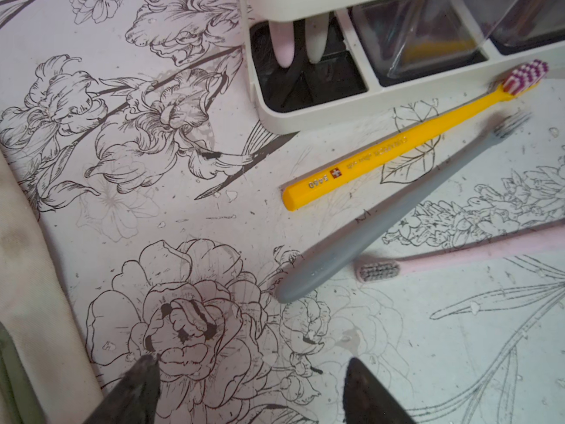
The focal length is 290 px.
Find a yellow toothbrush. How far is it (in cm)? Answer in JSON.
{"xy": [304, 191], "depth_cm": 17.7}
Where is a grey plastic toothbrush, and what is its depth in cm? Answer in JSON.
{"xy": [318, 268], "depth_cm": 16.5}
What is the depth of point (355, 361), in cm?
9.3
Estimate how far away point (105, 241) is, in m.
0.187
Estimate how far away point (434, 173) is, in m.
0.183
